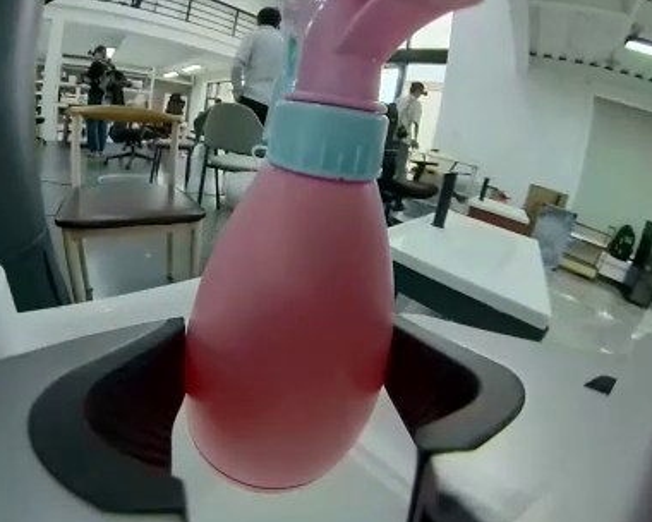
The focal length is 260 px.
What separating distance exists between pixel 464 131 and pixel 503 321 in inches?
165.81

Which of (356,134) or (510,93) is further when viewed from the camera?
(510,93)

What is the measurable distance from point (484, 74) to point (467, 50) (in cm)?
49.9

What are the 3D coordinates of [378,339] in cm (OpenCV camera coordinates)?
(2.0, 3.0, 10.1)

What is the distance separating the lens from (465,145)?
12.084 feet

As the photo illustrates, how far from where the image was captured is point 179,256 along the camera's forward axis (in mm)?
1174

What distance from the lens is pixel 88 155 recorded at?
2.323 meters

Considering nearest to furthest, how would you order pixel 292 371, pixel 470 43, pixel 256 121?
pixel 292 371 → pixel 256 121 → pixel 470 43

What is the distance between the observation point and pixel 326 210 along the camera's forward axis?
7.7cm

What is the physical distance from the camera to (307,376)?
95 millimetres

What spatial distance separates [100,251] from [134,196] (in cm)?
64.3

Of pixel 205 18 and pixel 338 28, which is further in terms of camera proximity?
pixel 205 18

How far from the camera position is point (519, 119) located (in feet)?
10.204

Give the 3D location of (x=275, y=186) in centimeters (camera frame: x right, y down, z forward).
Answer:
(-1.5, -2.3, 7.6)

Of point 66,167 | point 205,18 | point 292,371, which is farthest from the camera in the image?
point 205,18

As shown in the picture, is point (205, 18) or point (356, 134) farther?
point (205, 18)

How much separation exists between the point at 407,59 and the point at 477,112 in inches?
70.58

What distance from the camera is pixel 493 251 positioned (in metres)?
0.734

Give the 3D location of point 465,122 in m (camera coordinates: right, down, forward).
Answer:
(2.307, -2.053, 3.564)

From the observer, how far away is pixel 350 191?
7.8cm

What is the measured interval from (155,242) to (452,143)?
170.14 inches

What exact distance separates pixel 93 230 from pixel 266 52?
66.44 inches

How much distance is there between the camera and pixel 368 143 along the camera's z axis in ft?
0.242
